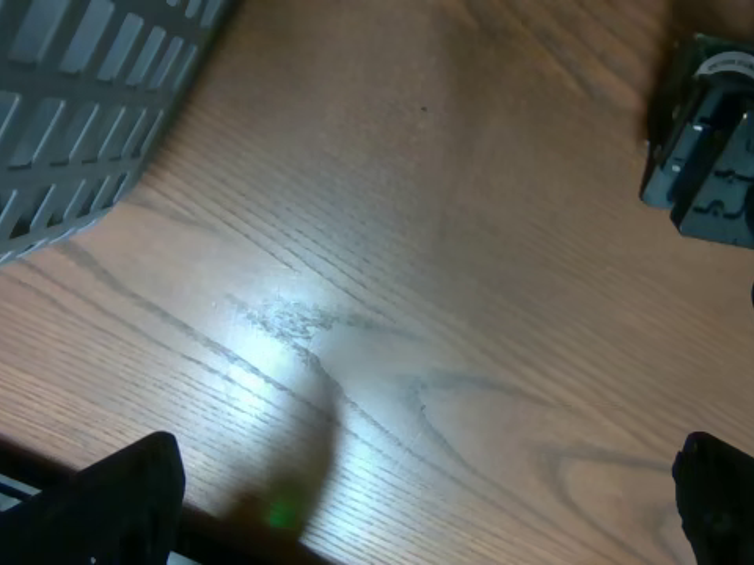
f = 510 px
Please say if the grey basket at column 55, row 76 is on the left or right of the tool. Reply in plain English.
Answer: Left, no doubt.
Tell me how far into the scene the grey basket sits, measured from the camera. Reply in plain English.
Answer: 6.3 inches from the camera.
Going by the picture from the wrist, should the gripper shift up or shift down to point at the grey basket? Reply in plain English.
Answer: Head up to aim at the grey basket.
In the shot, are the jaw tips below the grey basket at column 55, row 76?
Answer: Yes.
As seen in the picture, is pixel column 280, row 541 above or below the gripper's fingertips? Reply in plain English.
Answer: Pixel column 280, row 541 appears below the gripper's fingertips in the picture.
